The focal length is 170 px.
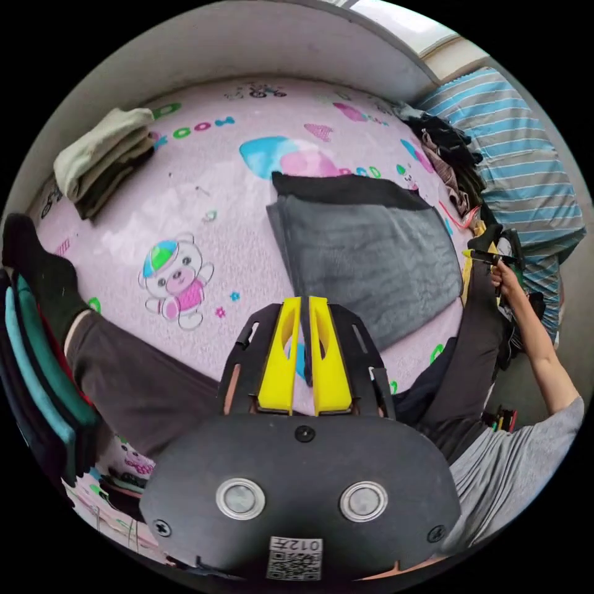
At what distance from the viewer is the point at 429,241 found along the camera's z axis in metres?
0.362

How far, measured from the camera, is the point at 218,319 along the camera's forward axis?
0.227 meters

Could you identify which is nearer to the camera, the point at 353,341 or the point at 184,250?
the point at 353,341

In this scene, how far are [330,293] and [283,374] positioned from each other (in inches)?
8.17

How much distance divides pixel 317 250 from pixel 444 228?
477mm

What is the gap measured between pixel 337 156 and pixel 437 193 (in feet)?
1.622

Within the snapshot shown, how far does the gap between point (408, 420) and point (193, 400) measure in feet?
1.392

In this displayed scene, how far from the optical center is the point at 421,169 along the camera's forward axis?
45.9 centimetres

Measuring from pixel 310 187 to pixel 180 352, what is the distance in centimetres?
34.7

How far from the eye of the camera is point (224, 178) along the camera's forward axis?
237 millimetres

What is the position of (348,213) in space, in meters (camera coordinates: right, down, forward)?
(0.091, -0.162, 0.289)

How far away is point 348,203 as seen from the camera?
295 millimetres

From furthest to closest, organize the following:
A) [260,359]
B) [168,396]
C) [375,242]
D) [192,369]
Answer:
[375,242] > [192,369] > [168,396] > [260,359]

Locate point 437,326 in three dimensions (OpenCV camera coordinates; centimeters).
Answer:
(38.2, 6.7, 38.5)

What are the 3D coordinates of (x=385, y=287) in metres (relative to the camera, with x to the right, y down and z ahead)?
(0.158, -0.027, 0.292)

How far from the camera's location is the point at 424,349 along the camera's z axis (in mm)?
360

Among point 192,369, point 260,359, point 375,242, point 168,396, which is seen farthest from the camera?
point 375,242

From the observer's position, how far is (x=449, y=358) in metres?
0.351

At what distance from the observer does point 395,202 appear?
0.347 meters

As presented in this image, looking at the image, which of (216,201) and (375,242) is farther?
(375,242)

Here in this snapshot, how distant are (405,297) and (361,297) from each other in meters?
0.106

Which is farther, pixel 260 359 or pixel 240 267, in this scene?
pixel 240 267

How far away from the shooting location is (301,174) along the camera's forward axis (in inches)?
11.12
